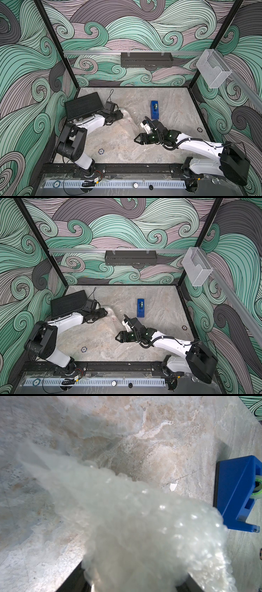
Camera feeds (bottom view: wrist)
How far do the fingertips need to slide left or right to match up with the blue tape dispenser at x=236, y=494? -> right by 23.4 cm
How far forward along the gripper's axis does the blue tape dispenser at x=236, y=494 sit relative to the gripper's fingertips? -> 16.1 cm
